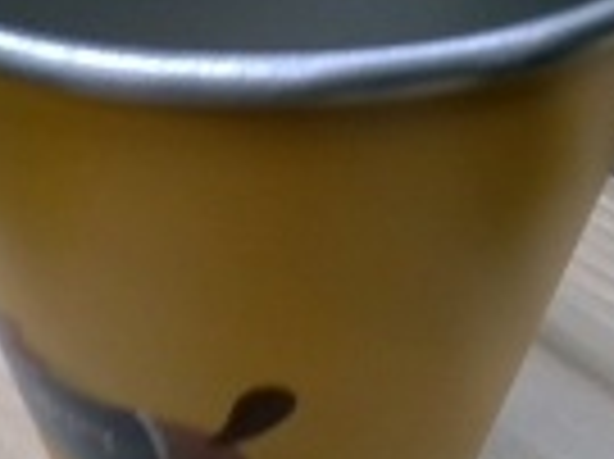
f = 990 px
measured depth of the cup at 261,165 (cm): 6.8
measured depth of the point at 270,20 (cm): 13.6
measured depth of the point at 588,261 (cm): 21.0
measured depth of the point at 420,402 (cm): 10.0
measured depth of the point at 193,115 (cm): 6.3
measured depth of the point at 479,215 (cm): 7.8
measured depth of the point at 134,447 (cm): 10.2
